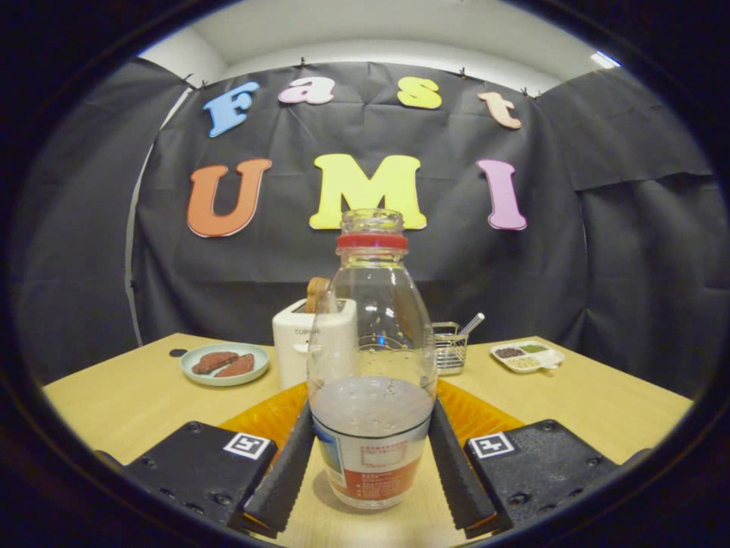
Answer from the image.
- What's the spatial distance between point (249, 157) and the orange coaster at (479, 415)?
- They're about 94.1 cm apart.
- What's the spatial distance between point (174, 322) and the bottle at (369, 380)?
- They're about 91.9 cm apart.
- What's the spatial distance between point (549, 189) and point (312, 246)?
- They're about 91.1 cm apart.
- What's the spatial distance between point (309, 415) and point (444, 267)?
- They're about 65.7 cm apart.
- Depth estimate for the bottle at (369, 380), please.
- 8.8 cm or so.
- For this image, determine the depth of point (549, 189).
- Depth: 72.1 cm.
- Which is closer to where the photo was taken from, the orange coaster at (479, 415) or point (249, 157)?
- That would be the orange coaster at (479, 415).
